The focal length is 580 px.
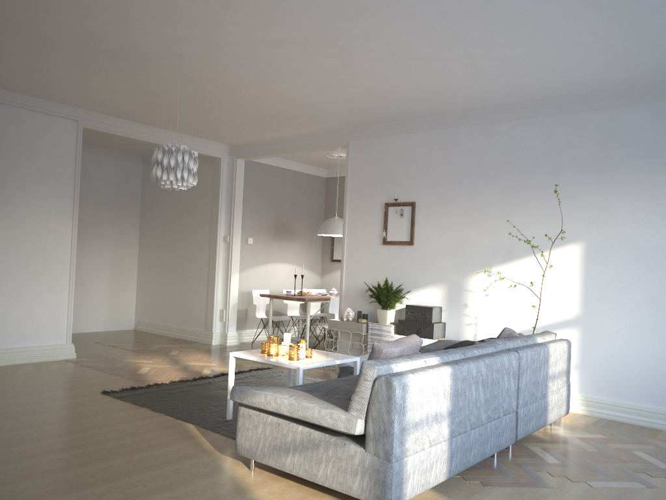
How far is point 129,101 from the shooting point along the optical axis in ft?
19.7

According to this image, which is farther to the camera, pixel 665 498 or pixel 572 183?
pixel 572 183

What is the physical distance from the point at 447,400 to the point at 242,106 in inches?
160

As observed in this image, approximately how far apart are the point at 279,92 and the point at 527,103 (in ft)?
7.62

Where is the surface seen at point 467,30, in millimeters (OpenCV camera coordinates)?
(889, -1514, 3819)

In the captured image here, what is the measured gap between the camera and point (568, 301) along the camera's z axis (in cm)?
516

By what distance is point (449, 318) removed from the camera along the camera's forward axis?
590cm

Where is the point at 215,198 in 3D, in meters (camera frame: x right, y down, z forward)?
(-1.65, -0.86, 8.12)

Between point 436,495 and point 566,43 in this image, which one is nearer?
point 436,495

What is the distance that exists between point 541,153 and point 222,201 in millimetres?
4431

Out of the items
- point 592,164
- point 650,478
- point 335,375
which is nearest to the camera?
point 650,478

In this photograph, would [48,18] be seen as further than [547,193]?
No

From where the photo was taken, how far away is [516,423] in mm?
3772

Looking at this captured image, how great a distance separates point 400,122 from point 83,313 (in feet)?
18.2

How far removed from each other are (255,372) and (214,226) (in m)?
2.68

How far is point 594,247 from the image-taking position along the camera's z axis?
5.04 meters

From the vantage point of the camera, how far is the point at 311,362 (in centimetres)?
403

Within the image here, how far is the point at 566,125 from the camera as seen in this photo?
17.2 feet

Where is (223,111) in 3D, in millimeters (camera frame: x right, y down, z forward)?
(-1177, -1590, 6196)

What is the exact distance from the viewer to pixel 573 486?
10.8 feet

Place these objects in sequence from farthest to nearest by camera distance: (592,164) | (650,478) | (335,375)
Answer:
1. (335,375)
2. (592,164)
3. (650,478)

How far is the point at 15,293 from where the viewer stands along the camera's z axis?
19.8 ft

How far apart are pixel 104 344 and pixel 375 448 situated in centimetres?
593
